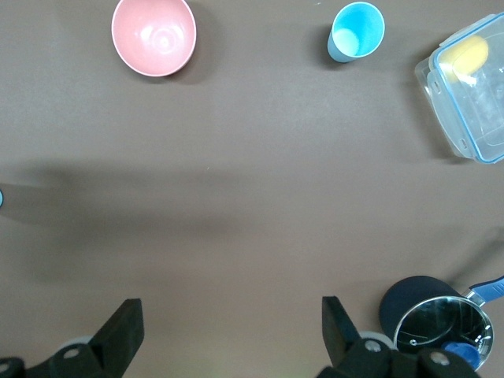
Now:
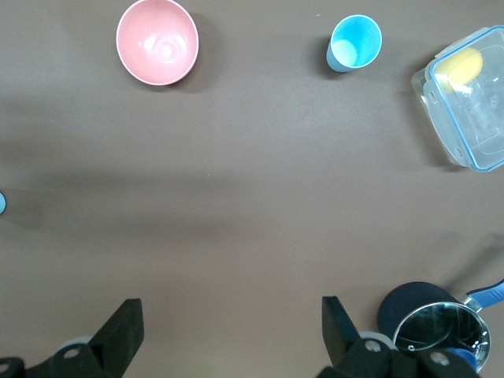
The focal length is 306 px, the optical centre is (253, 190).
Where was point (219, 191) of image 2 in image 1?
[218, 185]
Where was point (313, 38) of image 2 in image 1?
[314, 28]
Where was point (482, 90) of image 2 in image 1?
[487, 79]
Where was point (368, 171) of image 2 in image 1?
[370, 163]
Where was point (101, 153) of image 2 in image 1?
[99, 146]
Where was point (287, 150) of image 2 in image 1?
[288, 143]
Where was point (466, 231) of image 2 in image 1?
[469, 225]
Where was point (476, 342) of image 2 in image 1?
[479, 337]
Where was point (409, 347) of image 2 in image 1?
[411, 342]
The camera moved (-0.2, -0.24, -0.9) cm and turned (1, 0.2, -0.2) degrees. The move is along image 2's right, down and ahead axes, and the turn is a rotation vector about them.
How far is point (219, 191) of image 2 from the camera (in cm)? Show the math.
Same point in image 1: (218, 185)
Lens distortion: small
Without the rotation = (218, 185) rotated by (-1, -0.2, 0.2) degrees = (217, 190)
Parallax in x = 217 - 219 = -2 px, too small to triangulate
Estimated depth: about 58.3 cm
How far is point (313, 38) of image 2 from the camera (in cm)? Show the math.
Same point in image 1: (314, 28)
Lens distortion: small
Without the rotation = (314, 28) rotated by (-1, -0.2, 0.2) degrees = (313, 35)
Parallax in y = 35 - 38 = -3 px, too small to triangulate
Estimated depth: about 53.4 cm
